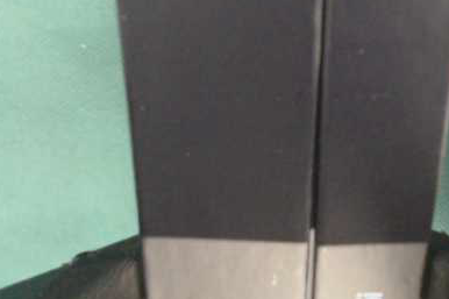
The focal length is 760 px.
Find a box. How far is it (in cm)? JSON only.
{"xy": [220, 9], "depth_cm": 10.4}
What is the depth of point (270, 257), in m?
0.126
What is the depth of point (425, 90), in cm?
11.1
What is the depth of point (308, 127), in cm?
11.4
